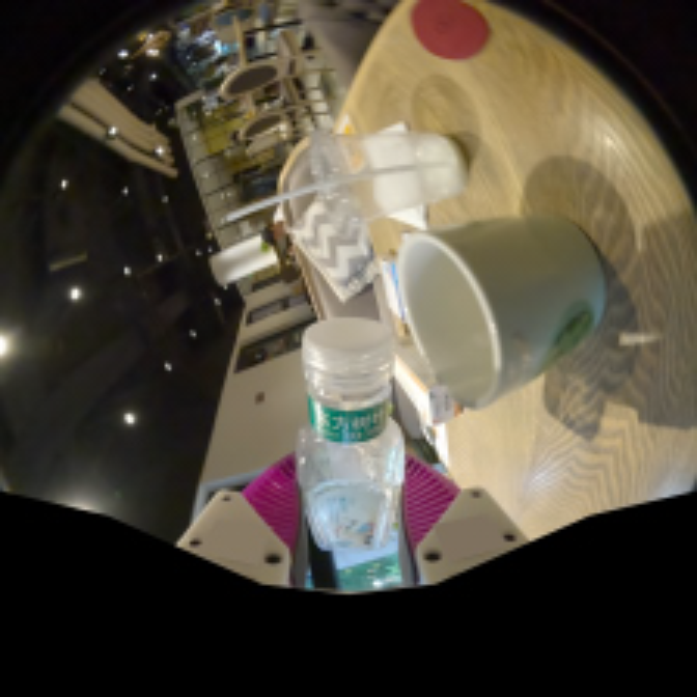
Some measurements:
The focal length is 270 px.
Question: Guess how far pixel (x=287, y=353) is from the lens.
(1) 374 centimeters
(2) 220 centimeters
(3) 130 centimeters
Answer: 1

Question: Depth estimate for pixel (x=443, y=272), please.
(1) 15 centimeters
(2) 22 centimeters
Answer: 1

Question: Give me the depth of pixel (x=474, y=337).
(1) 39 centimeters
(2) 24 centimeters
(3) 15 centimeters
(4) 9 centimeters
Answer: 3

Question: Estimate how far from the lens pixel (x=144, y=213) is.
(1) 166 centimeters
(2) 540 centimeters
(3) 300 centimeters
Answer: 3

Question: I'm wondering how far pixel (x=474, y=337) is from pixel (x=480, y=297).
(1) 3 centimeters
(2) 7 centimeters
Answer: 2

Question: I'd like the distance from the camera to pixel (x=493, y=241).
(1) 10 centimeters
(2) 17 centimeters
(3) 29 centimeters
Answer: 1

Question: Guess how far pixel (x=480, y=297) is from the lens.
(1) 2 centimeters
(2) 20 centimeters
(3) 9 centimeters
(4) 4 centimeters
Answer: 3

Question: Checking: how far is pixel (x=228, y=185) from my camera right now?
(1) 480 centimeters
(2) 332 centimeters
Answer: 1

